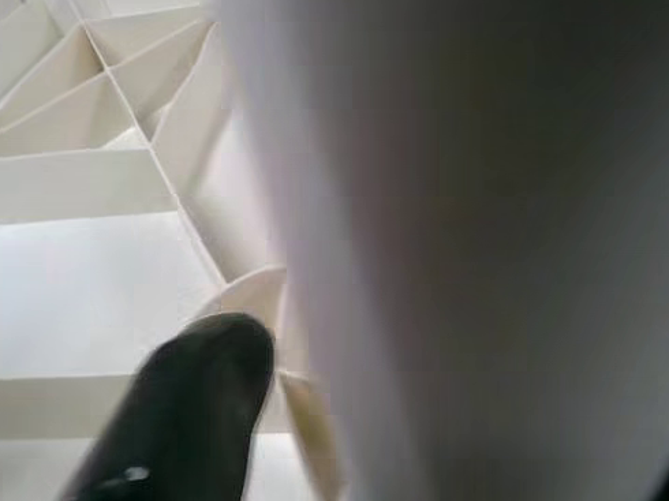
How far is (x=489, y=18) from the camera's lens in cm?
6.2

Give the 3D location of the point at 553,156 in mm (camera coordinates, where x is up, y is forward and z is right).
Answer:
(11, 66, 27)

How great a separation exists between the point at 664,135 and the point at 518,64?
2.1 centimetres

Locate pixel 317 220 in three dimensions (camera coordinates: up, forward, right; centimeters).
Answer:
(0.4, 7.7, -0.2)

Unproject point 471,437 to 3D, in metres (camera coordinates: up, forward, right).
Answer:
(-0.024, 0.071, 0.018)

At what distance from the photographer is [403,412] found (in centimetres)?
7.7

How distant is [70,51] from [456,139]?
0.312 m

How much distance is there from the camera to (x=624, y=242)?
70 mm

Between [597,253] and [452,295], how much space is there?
0.76 inches

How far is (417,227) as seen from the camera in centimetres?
7.0

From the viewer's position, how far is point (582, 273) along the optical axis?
7.1 centimetres

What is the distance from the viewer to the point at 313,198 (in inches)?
3.06

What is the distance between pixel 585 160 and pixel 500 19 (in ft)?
0.064

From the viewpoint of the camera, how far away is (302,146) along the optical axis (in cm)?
8.1

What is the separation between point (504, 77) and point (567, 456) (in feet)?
0.155

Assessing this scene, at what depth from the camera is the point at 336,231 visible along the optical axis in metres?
0.075

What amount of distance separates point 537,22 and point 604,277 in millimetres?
33

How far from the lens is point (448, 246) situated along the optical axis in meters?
0.071
